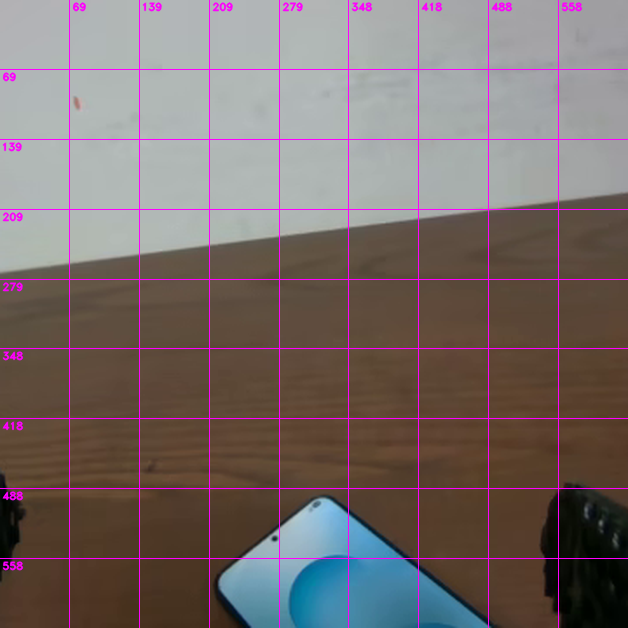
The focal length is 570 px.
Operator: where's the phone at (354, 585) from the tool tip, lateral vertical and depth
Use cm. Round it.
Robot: right by 3 cm; down by 15 cm; forward by 10 cm
